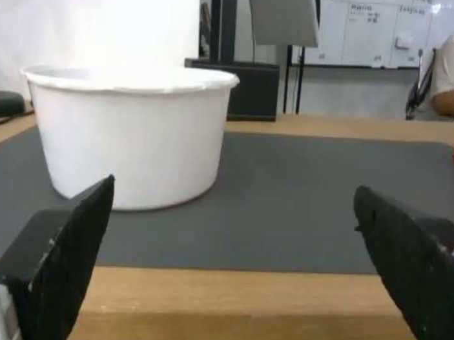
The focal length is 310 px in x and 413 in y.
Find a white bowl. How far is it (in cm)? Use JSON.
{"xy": [148, 128], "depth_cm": 27.9}
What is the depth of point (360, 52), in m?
2.812
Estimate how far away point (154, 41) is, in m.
0.804
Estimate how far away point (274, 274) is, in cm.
24.3
